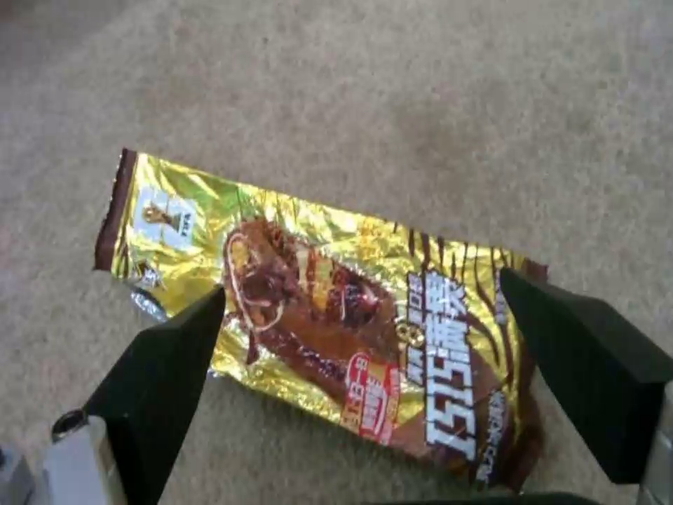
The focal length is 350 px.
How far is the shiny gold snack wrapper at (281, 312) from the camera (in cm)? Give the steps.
True size ≈ 20.1 cm
Opposite edges: (95, 263), (530, 378)
Size in the image = √((530 − 95)² + (378 − 263)²) = 450 px
Distance from the camera = focal length × true size ÷ size in the image = 350 × 20.1 ÷ 450 = 15.6 cm
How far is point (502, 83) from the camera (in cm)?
21.2
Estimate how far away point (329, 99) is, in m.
0.223
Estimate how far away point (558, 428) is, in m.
0.134
